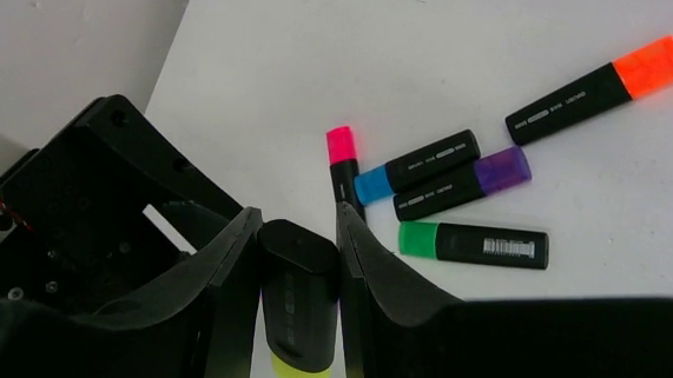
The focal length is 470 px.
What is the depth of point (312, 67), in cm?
47.6
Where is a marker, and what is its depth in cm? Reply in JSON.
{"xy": [625, 80], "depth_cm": 27.4}
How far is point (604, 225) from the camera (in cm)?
28.1
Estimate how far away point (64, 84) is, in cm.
65.8
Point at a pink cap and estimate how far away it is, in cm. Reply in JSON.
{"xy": [342, 148], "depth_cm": 41.4}
